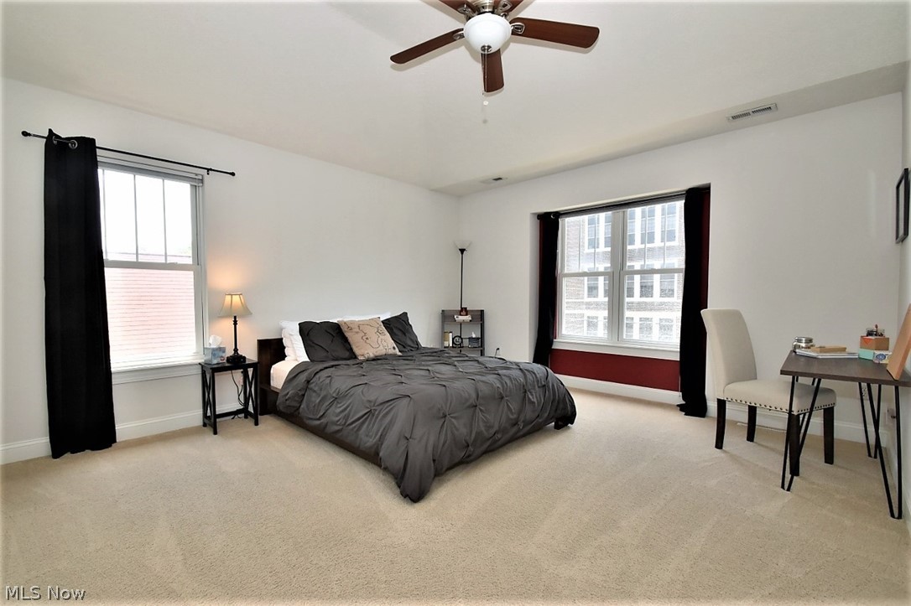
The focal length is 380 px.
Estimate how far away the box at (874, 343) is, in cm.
243.0
